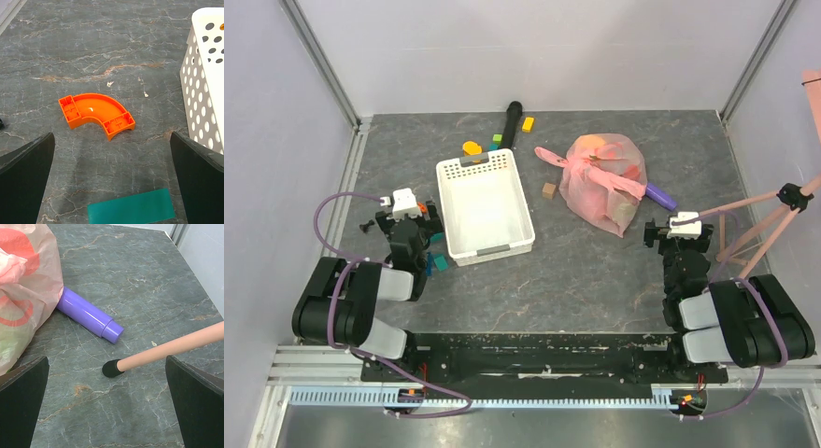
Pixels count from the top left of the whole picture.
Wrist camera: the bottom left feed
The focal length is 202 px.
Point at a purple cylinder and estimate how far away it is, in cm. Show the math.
Pixel: (87, 315)
Edge pixels: (82, 326), (95, 306)
Size in pixels = sqrt((95 - 82)^2 + (326 - 306)^2) = 24 px
Real size: about 3.1 cm
Distance from the camera = focal length * real size / size in pixels = 202 * 3.1 / 24 = 26.1 cm
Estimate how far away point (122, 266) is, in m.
0.40
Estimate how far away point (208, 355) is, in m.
0.29
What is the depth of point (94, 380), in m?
0.24
